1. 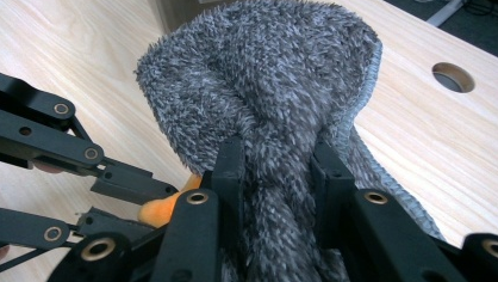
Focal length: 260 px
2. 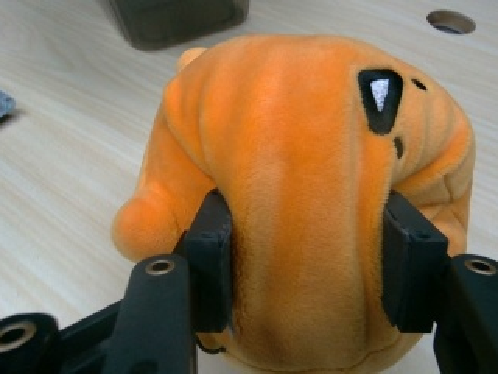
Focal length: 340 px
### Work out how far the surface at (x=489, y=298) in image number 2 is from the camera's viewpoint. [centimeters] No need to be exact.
6 cm.

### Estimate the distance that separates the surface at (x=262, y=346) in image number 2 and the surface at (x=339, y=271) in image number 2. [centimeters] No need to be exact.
3 cm.

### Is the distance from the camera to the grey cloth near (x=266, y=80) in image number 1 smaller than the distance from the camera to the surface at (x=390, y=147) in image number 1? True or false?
True.

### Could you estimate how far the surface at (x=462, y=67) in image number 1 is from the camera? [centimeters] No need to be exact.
32 cm.

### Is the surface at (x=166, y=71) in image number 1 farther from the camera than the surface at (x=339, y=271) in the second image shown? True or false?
True.

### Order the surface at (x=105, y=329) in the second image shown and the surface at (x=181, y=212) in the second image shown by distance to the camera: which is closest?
The surface at (x=105, y=329) in the second image shown.

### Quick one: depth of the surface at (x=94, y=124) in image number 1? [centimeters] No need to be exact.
24 cm.

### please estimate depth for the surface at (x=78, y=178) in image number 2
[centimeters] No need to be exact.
23 cm.

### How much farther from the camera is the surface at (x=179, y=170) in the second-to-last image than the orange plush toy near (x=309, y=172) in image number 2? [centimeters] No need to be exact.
14 cm.

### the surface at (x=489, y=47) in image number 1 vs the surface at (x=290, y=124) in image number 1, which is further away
The surface at (x=489, y=47) in image number 1.

